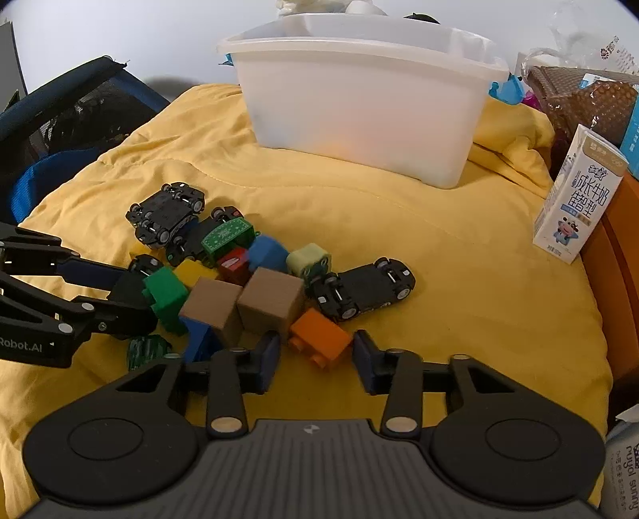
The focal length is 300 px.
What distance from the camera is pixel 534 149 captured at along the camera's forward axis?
0.24 m

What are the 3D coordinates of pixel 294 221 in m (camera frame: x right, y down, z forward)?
(-0.019, -0.037, 0.229)

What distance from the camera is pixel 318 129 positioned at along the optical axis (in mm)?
274

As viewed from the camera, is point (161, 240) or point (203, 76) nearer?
point (161, 240)

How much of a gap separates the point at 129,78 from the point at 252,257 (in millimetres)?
732

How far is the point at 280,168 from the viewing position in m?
0.28

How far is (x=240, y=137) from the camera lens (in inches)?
12.85

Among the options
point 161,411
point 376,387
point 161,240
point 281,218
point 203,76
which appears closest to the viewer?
point 161,411

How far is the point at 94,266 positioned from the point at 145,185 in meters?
0.13

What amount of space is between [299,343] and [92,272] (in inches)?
5.73

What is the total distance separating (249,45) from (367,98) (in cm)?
11.7

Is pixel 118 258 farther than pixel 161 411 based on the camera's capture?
Yes

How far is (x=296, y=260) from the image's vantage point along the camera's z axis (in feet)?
0.57

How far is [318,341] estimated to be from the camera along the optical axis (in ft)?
0.49

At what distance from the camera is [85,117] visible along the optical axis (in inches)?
26.23

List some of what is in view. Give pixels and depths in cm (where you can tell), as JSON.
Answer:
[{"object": "white plastic bin", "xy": [360, 100], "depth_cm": 22.7}, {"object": "orange block", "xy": [320, 339], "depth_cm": 15.1}, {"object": "milk carton", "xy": [579, 200]}, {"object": "single overturned car", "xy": [362, 288], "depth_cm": 17.7}]

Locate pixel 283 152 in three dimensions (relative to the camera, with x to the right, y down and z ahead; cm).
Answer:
(-3.9, -12.8, 30.8)

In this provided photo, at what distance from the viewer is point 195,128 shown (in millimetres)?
346
